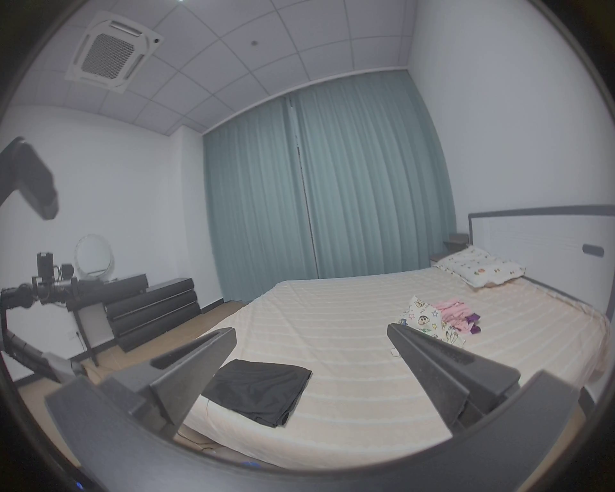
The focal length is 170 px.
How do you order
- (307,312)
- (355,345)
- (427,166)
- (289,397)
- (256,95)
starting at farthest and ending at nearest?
1. (256,95)
2. (427,166)
3. (307,312)
4. (355,345)
5. (289,397)

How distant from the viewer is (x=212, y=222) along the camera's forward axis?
93.39 inches

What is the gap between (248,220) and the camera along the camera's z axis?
2187 millimetres

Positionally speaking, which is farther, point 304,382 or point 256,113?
point 256,113

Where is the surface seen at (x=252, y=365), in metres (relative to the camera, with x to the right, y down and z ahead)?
(-0.205, 0.446, 0.522)

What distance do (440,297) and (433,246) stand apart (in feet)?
3.527

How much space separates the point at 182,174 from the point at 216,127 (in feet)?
3.276

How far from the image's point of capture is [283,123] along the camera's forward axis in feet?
6.138

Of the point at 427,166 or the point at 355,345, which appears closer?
the point at 355,345

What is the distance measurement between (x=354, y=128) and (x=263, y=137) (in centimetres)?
119.2

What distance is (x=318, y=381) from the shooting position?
0.448m

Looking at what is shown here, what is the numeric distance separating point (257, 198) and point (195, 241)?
3.657ft

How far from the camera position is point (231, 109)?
1896 millimetres

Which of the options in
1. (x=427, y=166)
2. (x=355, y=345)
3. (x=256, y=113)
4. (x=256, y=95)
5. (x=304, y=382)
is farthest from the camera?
(x=256, y=113)

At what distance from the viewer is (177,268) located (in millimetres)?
2111

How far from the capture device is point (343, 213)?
182.8 centimetres

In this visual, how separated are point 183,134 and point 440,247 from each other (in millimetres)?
3865

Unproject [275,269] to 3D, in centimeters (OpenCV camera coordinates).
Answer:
(-41.5, 30.5, 215.5)

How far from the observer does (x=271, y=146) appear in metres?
1.962

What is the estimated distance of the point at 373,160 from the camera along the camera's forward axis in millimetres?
1653

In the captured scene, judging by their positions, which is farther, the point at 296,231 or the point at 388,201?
the point at 296,231

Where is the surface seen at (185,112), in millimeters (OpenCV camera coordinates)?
(-1723, -1893, 1597)

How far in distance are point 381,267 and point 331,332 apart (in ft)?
4.221
